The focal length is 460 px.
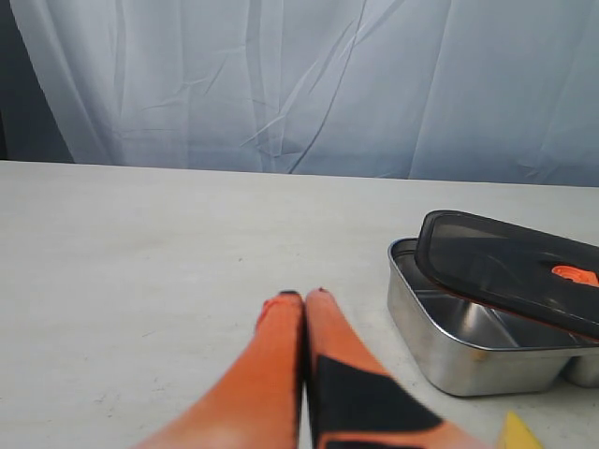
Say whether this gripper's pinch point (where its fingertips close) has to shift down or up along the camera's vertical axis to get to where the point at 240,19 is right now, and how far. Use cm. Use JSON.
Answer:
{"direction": "up", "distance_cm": 29.8}

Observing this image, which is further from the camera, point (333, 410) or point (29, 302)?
point (29, 302)

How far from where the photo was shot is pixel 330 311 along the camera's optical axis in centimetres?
10.3

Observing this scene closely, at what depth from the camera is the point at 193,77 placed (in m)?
0.691

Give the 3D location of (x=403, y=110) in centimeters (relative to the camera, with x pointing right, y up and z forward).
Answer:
(17.8, 15.6, 78.0)

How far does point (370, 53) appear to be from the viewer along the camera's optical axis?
0.729 meters

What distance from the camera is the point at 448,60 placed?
75.0 centimetres

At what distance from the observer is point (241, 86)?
28.11 inches

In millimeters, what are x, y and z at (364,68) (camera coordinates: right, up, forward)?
(106, 215, 738)

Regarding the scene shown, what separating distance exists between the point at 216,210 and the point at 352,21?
359 mm

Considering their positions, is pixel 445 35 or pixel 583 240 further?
pixel 445 35

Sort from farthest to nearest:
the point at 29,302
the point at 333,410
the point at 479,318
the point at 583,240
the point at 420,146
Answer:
the point at 420,146, the point at 583,240, the point at 479,318, the point at 29,302, the point at 333,410

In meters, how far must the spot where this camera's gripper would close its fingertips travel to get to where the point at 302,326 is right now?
0.024

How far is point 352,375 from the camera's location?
78mm

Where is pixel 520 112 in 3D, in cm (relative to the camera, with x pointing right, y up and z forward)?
(38.9, 15.9, 81.3)

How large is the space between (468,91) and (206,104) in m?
0.434

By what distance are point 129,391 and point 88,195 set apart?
0.330 metres

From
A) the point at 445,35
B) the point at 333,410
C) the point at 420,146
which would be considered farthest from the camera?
the point at 420,146

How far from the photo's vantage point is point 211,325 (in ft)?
1.313

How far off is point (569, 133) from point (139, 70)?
748mm

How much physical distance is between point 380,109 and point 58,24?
491mm

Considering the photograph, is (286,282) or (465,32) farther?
(465,32)

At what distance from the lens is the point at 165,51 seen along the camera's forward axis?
0.667 metres

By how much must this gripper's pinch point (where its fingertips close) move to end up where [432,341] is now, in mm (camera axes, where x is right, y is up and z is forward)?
(99, -72, 226)

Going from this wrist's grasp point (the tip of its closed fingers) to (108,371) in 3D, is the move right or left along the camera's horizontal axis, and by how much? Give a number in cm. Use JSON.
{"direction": "left", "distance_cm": 14.3}

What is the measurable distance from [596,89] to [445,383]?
70.4 centimetres

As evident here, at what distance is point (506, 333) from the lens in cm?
43.3
